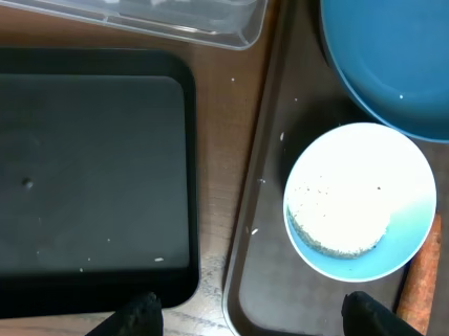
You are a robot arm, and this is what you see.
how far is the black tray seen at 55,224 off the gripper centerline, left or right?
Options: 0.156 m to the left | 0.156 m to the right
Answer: 0.156 m to the left
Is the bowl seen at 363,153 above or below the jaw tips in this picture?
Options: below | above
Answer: above
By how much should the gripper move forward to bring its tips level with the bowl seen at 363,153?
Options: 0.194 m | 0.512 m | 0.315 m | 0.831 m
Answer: 0.194 m
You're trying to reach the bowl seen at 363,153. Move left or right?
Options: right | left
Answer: right
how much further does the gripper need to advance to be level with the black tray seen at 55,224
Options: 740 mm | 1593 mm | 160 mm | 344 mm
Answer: 160 mm
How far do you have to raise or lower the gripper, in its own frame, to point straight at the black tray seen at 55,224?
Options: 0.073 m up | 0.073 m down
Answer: 0.073 m down
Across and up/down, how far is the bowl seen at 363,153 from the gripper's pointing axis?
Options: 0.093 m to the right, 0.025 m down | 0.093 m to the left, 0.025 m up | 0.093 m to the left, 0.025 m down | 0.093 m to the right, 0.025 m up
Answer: 0.093 m to the right, 0.025 m down
